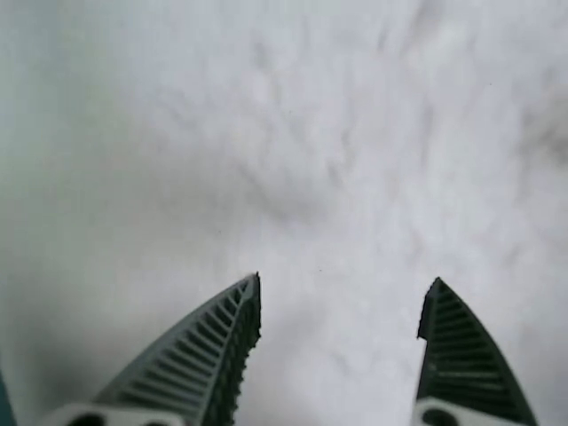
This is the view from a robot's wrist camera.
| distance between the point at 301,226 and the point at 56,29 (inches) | 5 |
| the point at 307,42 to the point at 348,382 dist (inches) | 5 |
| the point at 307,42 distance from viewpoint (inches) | 6 |
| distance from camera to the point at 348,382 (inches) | 7 |
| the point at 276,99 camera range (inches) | 6 |
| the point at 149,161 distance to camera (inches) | 6 |
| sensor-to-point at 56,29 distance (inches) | 6 |
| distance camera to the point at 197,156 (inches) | 6 |
